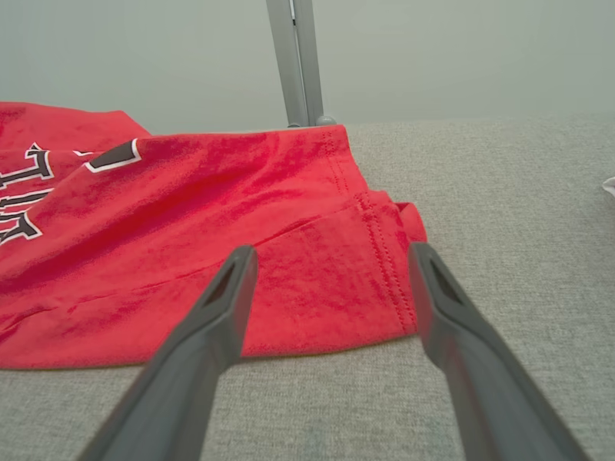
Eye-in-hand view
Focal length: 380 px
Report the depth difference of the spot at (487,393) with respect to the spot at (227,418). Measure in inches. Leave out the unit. -3.8
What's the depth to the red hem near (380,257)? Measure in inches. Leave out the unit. 7.2
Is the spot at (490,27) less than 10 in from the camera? No
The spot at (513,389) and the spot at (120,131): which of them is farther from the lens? spot at (120,131)
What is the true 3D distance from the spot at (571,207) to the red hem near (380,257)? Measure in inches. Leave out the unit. 5.7
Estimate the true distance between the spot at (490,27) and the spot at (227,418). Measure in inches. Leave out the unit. 26.7
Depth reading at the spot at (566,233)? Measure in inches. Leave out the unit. 8.5
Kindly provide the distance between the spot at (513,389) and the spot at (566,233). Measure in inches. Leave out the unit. 7.6
